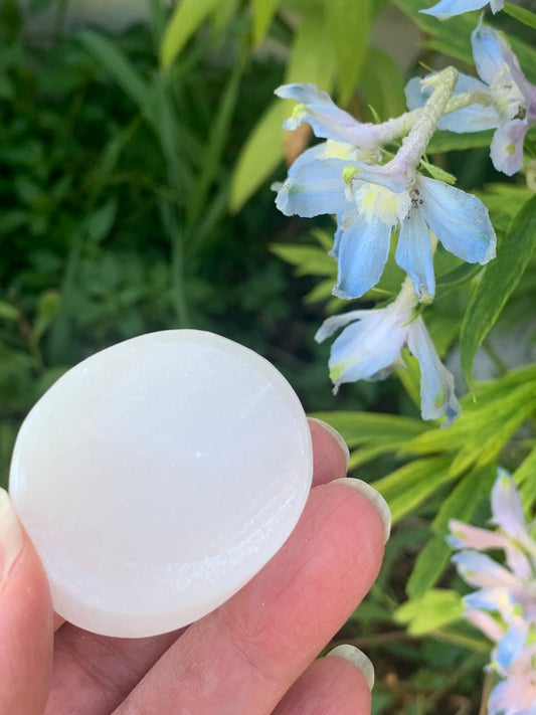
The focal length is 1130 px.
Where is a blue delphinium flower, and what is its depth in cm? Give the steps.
Location: (384, 215)
Edge pixels: (286, 181), (493, 255)
Apparent size = √((493 - 286)² + (255 - 181)²) = 220 px
Actual size ≈ 3.4 cm
Depth = focal length · actual size / apparent size = 1130 · 3.4 / 220 = 17.5 cm
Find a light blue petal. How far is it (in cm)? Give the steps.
Location: (432, 376)
Edge pixels: (414, 320), (448, 425)
Apparent size = √((448 - 414)² + (425 - 320)²) = 110 px
Actual size ≈ 1.9 cm
Depth = focal length · actual size / apparent size = 1130 · 1.9 / 110 = 19.5 cm
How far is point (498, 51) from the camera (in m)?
0.186
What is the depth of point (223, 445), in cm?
21.0
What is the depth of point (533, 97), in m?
0.184
